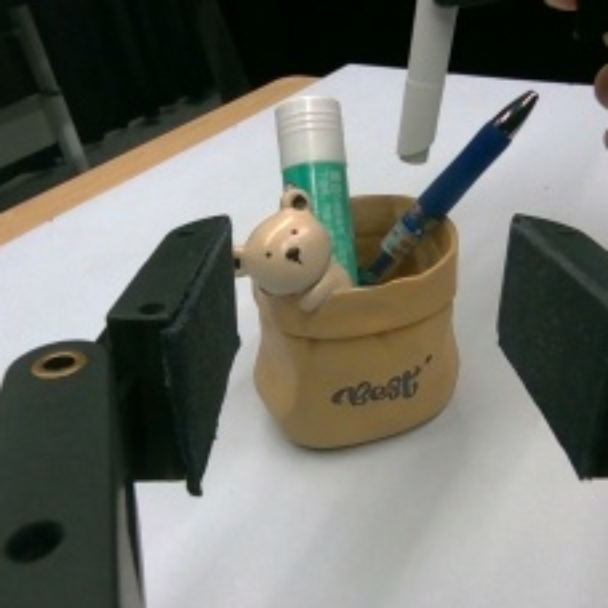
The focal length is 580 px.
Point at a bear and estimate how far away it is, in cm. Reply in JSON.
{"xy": [286, 257], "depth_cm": 17.8}
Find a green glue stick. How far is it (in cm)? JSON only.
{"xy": [308, 116], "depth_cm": 21.8}
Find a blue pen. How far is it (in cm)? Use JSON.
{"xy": [489, 142], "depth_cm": 19.8}
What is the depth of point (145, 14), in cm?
231.7
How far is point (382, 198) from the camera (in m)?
0.242
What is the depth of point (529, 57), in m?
0.935
